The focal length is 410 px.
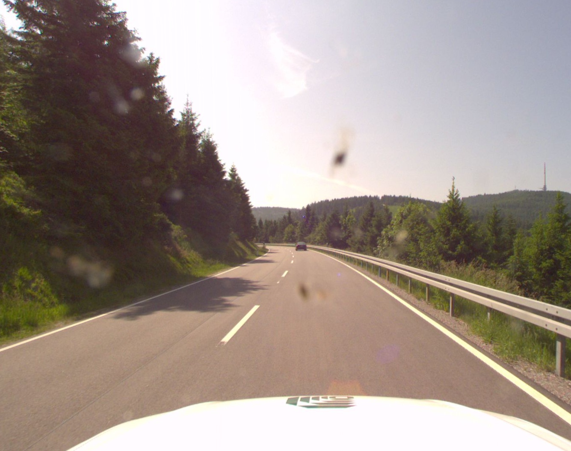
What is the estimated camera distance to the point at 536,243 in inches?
1185

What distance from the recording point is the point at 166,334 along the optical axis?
7300 mm

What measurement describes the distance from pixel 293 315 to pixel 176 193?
97.6ft

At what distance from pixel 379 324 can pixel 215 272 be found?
17.4 m

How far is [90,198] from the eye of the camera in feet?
61.2

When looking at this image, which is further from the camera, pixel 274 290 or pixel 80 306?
pixel 274 290

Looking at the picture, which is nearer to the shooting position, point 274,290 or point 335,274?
point 274,290

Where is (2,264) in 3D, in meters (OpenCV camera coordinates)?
(-7.77, 1.08, 12.05)

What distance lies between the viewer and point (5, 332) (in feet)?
26.8

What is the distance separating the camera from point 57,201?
16.6 meters

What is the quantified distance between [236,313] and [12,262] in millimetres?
7577

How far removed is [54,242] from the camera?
1528cm

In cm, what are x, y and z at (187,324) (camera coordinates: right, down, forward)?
(-183, 188, 802)

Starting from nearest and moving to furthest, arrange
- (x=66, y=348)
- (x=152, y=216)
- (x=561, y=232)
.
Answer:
(x=66, y=348) < (x=152, y=216) < (x=561, y=232)

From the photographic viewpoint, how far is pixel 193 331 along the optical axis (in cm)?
732

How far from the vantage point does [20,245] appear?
43.6ft

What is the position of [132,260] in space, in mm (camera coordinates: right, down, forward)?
(-6993, 1635, 19679)

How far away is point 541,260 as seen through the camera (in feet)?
97.0

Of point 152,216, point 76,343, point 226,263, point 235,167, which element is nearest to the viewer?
point 76,343

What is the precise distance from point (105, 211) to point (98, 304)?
7.11 m

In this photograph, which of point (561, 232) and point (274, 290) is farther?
point (561, 232)

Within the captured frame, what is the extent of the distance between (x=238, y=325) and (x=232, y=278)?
11614 millimetres

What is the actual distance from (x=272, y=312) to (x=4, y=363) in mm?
4717
